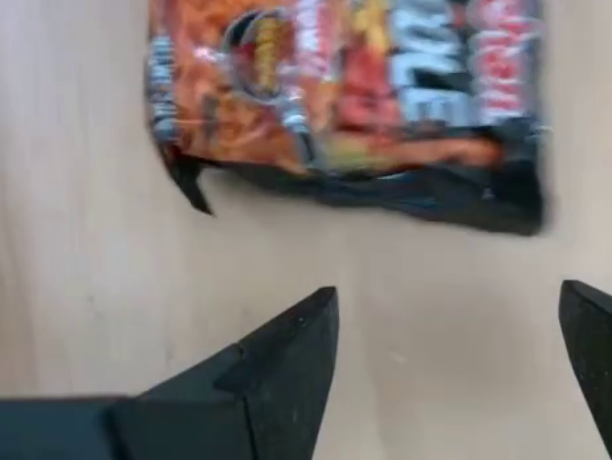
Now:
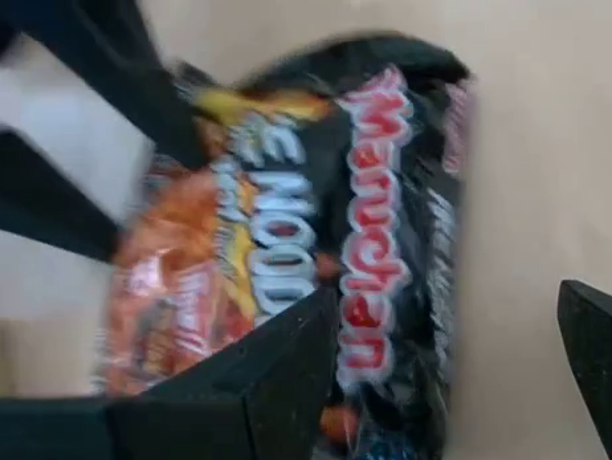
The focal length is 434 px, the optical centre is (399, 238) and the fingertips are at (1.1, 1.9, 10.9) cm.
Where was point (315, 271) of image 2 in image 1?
[452, 20]
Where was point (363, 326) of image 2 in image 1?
[497, 76]
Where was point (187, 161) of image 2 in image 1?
out of view
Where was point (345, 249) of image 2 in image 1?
[478, 5]
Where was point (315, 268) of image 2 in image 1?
[452, 17]
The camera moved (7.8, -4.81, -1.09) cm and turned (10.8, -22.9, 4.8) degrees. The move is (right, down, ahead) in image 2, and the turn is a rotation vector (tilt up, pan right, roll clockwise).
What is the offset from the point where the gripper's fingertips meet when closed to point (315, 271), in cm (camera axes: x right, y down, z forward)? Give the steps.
Match in image 1: (452, 20)
Lens distortion: small
Without the rotation = (452, 20) rotated by (-10.8, 22.9, -4.8) degrees = (618, 84)
Shift in x = 618 - 315 = 303 px
Pixels from centre = 618 - 399 = 219 px
Depth = (focal length * move right - pixels from centre * move ahead) / shift = (434 * 7.8 - 219 * (-1.09)) / 303 = (3385.2 - (-238.71)) / 303 = 3623.91 / 303 = 12.0 cm
Right of the camera = (x - centre x) * depth / focal length = (315 - 399) * 12.0 / 434 = -2.3 cm
Down from the camera = (y - centre y) * depth / focal length = (271 - 238) * 12.0 / 434 = 0.9 cm
From the fingertips = (right, down, depth) - fingertips = (-2.3, 0.9, 12.0) - (1.1, 1.9, 10.9) = (-3.4, -1.0, 1.1) cm
Would closing now pinch that exact spot? maybe
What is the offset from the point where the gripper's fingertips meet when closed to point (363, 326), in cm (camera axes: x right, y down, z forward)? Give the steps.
Match in image 1: (497, 76)
Lens distortion: small
Without the rotation = (497, 76) rotated by (-10.8, 22.9, -4.8) degrees = (683, 128)
Shift in x = 683 - 363 = 320 px
Pixels from centre = 683 - 399 = 284 px
Depth = (focal length * move right - pixels from centre * move ahead) / shift = (434 * 7.8 - 284 * (-1.09)) / 320 = (3385.2 - (-309.56)) / 320 = 3694.76 / 320 = 11.5 cm
Right of the camera = (x - centre x) * depth / focal length = (363 - 399) * 11.5 / 434 = -1.0 cm
Down from the camera = (y - centre y) * depth / focal length = (326 - 238) * 11.5 / 434 = 2.3 cm
From the fingertips = (right, down, depth) - fingertips = (-1.0, 2.3, 11.5) - (1.1, 1.9, 10.9) = (-2.1, 0.4, 0.6) cm
Would closing now pinch that exact spot? maybe
